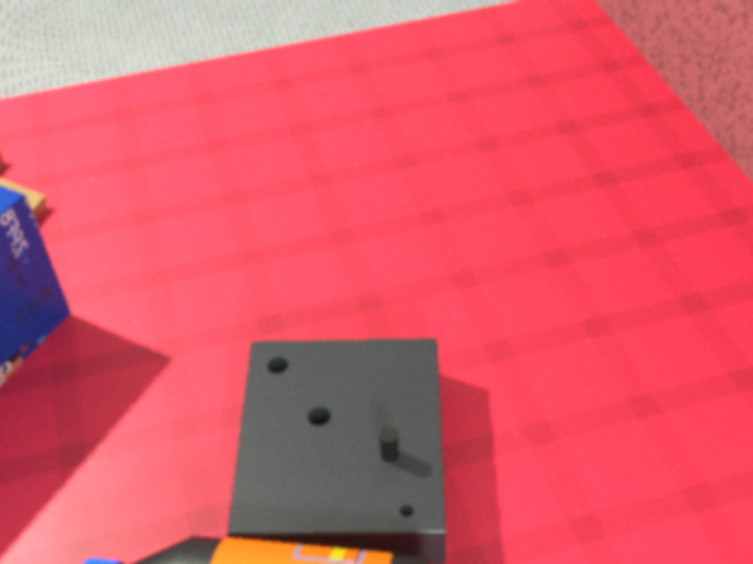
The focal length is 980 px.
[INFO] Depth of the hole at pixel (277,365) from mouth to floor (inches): 0.3 in
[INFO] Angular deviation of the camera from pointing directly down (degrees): 45 degrees
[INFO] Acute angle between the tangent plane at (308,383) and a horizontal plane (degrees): 0 degrees
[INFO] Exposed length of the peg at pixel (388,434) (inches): 0.6 in
